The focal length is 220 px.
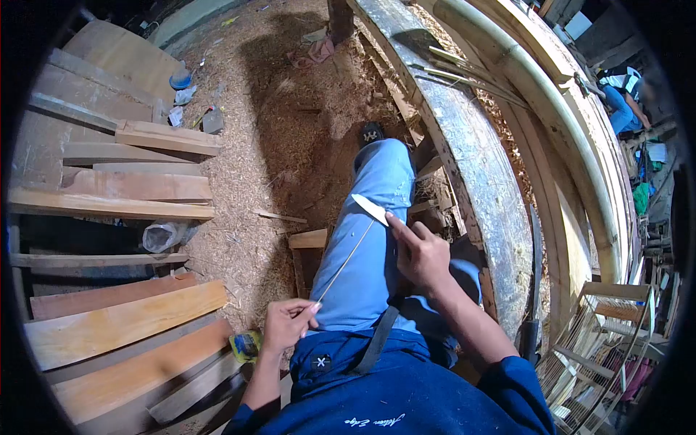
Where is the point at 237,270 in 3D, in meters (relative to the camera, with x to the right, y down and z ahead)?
(-0.477, 0.213, 0.851)

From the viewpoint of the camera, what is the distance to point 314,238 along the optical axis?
28.32 inches

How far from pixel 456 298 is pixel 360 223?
21.7cm

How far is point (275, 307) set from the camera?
34.7cm

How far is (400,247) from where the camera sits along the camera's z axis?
0.379m

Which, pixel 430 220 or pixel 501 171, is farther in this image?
pixel 430 220

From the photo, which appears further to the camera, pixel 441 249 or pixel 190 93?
pixel 190 93

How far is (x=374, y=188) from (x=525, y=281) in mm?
359

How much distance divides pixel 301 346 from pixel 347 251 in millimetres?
218

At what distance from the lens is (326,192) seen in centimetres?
94.9

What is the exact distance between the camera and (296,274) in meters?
0.804

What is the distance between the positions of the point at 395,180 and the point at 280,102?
0.897 metres

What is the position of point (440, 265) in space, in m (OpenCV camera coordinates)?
(0.160, 0.079, 0.361)

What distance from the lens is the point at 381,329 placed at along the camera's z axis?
0.360 m

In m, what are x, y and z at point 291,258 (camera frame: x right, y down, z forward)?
(-0.220, 0.144, 0.832)

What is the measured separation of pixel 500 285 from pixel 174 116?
170.7cm

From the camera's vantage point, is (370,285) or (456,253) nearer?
(370,285)

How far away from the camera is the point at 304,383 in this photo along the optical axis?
1.089 ft

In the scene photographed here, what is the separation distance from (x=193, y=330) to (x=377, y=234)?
32.87 inches

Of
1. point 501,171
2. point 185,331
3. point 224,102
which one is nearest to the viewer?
point 501,171

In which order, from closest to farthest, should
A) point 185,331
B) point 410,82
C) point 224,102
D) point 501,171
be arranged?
point 501,171 < point 410,82 < point 185,331 < point 224,102

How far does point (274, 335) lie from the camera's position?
33.3cm

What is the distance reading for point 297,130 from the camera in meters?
0.954
